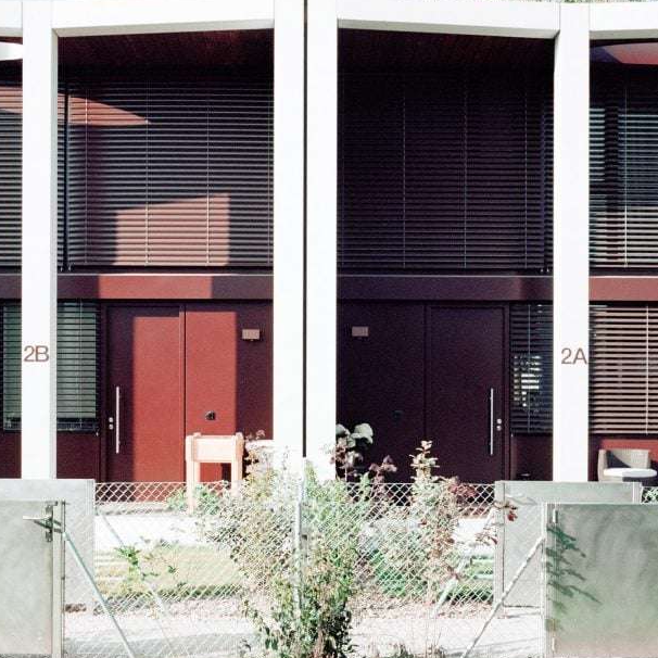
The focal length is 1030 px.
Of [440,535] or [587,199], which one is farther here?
[587,199]

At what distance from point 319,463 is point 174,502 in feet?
11.6

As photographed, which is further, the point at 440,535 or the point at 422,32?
the point at 422,32

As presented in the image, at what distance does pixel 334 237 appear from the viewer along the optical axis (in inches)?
473

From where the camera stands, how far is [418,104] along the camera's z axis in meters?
14.2

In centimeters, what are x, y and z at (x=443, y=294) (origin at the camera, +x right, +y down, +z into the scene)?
(154, -46, 1391)

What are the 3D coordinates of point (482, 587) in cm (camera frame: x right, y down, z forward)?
(127, 214, 854)

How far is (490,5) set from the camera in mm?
12328

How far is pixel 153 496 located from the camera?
44.4ft

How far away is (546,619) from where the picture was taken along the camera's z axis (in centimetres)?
645

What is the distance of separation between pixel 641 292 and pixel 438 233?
111 inches

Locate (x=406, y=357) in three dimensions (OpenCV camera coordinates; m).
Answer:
(1.05, 0.39, 14.03)

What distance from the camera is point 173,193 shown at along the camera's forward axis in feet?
46.3

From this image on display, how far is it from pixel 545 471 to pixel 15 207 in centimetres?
806

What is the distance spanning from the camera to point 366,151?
14.2m

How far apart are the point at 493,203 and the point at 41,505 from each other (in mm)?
9222

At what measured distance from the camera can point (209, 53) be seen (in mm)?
13307

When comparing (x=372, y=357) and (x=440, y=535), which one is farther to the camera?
(x=372, y=357)

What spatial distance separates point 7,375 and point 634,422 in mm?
8512

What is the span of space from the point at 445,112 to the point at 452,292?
8.19 feet

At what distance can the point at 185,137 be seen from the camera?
14.1 meters
